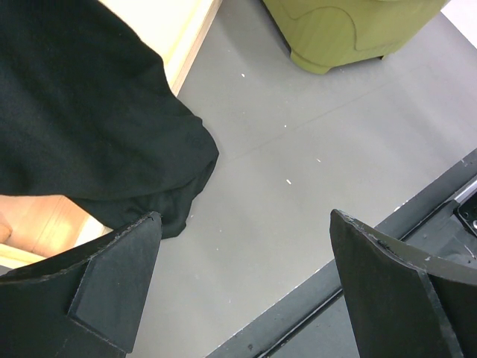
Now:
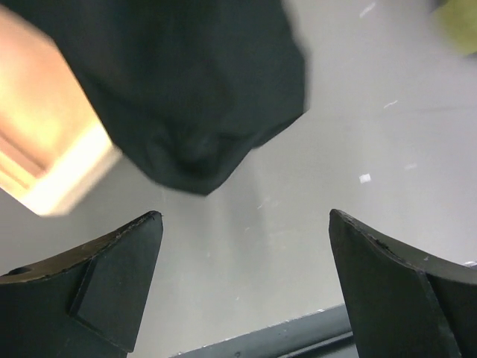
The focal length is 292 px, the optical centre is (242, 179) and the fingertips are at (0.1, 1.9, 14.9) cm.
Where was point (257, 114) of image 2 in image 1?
[186, 168]
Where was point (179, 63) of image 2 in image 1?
[123, 161]
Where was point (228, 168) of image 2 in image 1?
[184, 210]
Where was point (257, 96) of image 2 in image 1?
[180, 157]
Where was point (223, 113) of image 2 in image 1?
[163, 177]
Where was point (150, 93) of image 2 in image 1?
[114, 185]
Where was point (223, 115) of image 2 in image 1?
[164, 178]
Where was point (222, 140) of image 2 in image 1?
[172, 194]
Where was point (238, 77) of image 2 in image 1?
[162, 152]
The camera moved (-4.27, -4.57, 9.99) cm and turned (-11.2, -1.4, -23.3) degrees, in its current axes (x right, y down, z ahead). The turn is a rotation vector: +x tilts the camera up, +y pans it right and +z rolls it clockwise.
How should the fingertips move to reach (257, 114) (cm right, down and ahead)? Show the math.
Match in image 1: (186, 168)
Lens distortion: small
Corrected for the turn = (186, 168) rotated by (11.2, 1.4, 23.3) degrees = (212, 91)
Shift in x = 212 − 257 = -45 px
Pixels from centre = 212 − 242 = -30 px
Depth = (focal length × move right − pixels from centre × move ahead) / shift = (292 × (-4.27) − (-30) × 9.99) / (-45) = (-1246.84 − (-299.7)) / (-45) = -947.14 / (-45) = 21.0 cm
Right of the camera = (x − centre x) × depth / focal length = (257 − 242) × 21.0 / 292 = 1.1 cm
Down from the camera = (y − centre y) × depth / focal length = (114 − 179) × 21.0 / 292 = -4.7 cm
From the fingertips = (right, down, depth) − fingertips = (1.1, -4.7, 21.0) − (0.1, 1.9, 14.9) = (1.0, -6.6, 6.1) cm
Between the fingers? no
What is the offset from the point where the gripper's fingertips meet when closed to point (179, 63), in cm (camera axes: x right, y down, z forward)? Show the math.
Match in image 1: (123, 161)
Lens distortion: small
Corrected for the turn = (123, 161) rotated by (11.2, 1.4, 23.3) degrees = (155, 57)
Shift in x = 155 − 179 = -24 px
Pixels from centre = 155 − 242 = -87 px
Depth = (focal length × move right − pixels from centre × move ahead) / shift = (292 × (-4.27) − (-87) × 9.99) / (-24) = (-1246.84 − (-869.13)) / (-24) = -377.71 / (-24) = 15.7 cm
Right of the camera = (x − centre x) × depth / focal length = (179 − 242) × 15.7 / 292 = -3.4 cm
Down from the camera = (y − centre y) × depth / focal length = (63 − 179) × 15.7 / 292 = -6.2 cm
From the fingertips = (right, down, depth) − fingertips = (-3.4, -6.2, 15.7) − (0.1, 1.9, 14.9) = (-3.5, -8.1, 0.8) cm
Between the fingers? no
